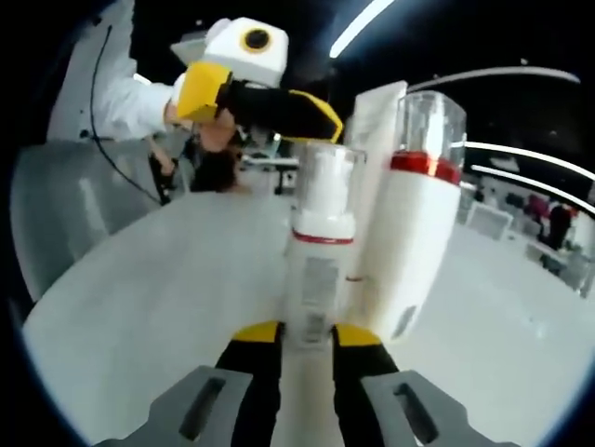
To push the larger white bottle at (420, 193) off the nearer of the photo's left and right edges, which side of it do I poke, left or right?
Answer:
left
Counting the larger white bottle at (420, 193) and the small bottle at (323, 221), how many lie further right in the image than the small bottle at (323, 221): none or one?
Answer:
one
